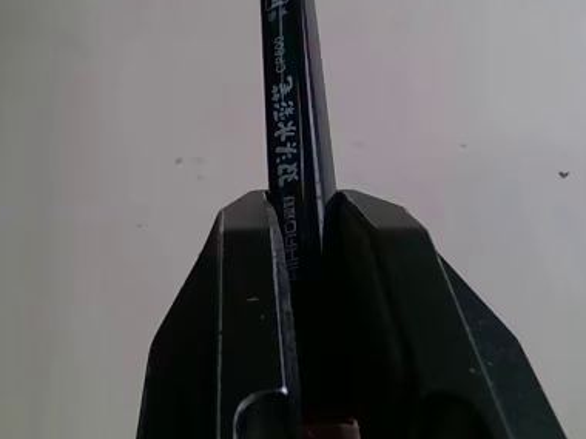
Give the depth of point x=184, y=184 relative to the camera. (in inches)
8.0 inches
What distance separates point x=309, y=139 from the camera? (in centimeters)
9.6 centimeters
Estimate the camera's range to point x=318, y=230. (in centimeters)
8.9 centimeters
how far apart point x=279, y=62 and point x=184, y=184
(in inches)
4.3 inches
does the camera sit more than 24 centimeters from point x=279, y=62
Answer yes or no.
no
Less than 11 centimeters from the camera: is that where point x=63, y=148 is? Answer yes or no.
no
